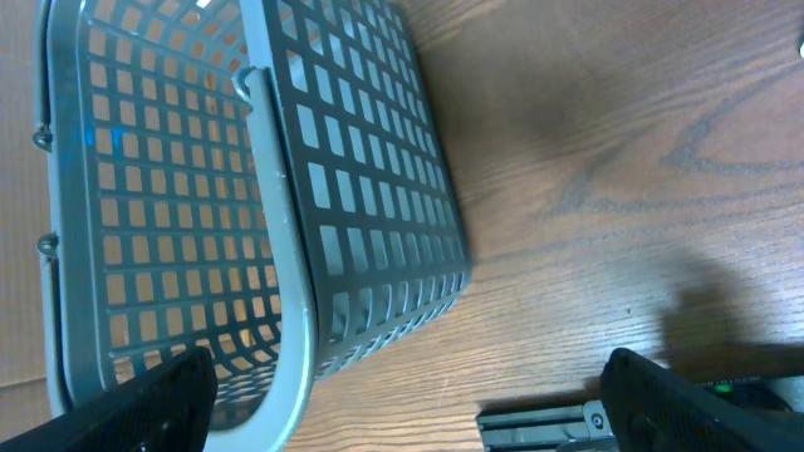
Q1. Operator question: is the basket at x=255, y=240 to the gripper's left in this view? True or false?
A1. true

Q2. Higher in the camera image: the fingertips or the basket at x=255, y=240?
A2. the basket at x=255, y=240

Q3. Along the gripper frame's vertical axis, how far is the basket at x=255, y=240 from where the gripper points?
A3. down by 12.8cm

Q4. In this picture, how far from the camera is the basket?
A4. 42.6cm

